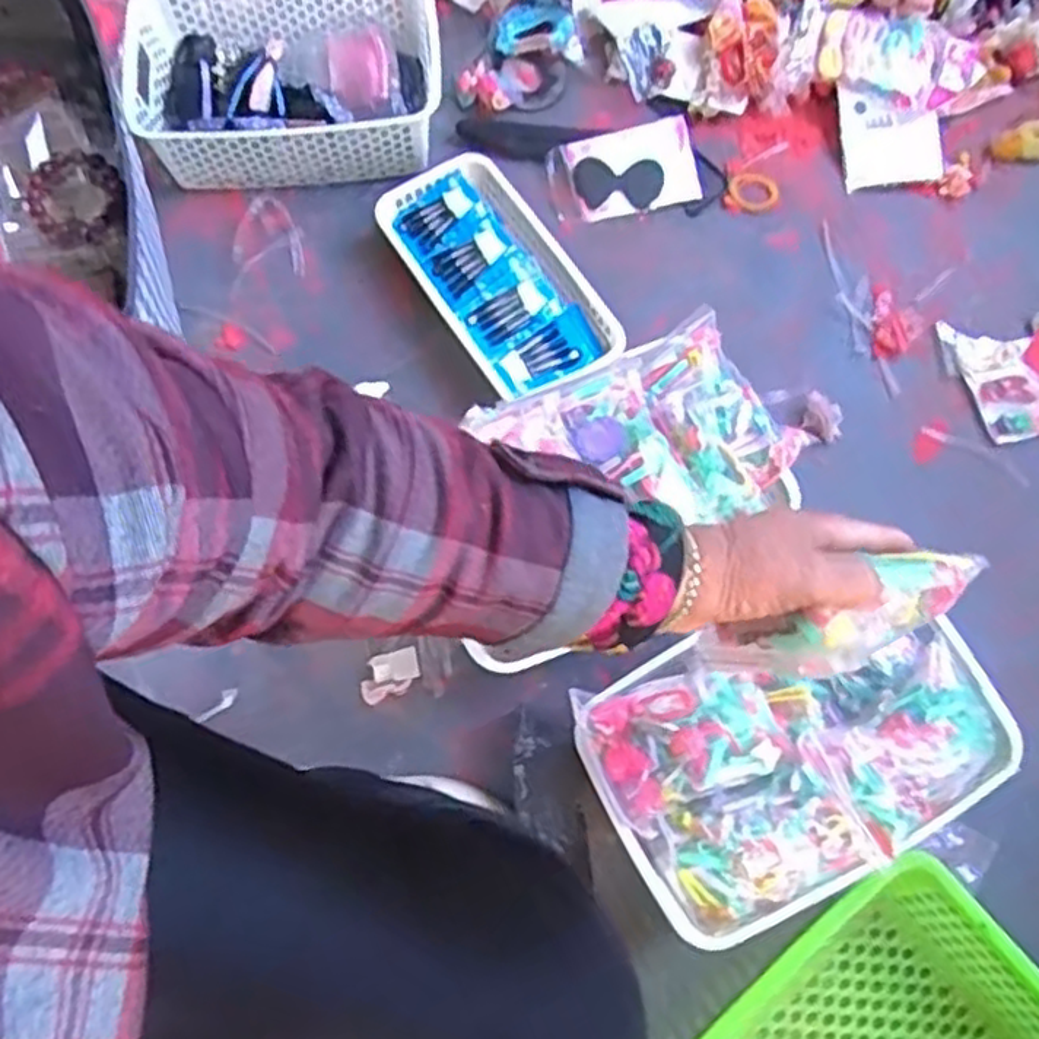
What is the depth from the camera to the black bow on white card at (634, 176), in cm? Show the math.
Edges: (550, 191), (694, 155)
Real size across the view ≈ 15.3 cm
Size in pixels = sqrt((694 - 550)^2 + (191 - 155)^2) = 148 px
Focal length ≈ 890 px
Distance from the camera = focal length * real size / size in pixels = 890 * 15.3 / 148 = 92.0 cm
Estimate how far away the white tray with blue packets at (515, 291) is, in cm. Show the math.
Edges: (420, 173), (575, 377)
Real size across the view ≈ 24.6 cm
Size in pixels = sqrt((575 - 420)^2 + (377 - 173)^2) = 256 px
Distance from the camera = focal length * real size / size in pixels = 890 * 24.6 / 256 = 85.5 cm
